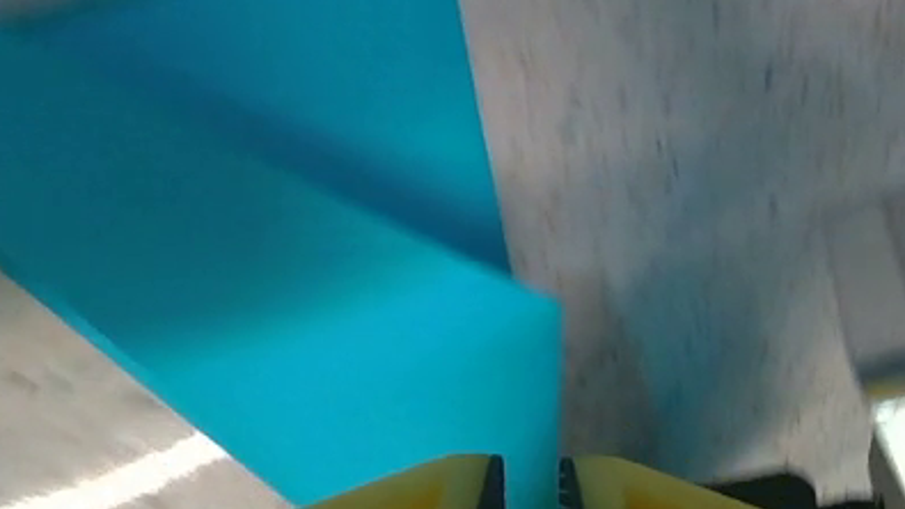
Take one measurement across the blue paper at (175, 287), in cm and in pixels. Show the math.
True size ≈ 3.2 cm
Endpoints: (130, 369), (251, 153)
Size in the image = sqrt((251 - 130)^2 + (369 - 153)^2) = 248 px
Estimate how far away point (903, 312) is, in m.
0.111
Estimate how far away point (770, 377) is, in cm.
22.7
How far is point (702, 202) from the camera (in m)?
0.194
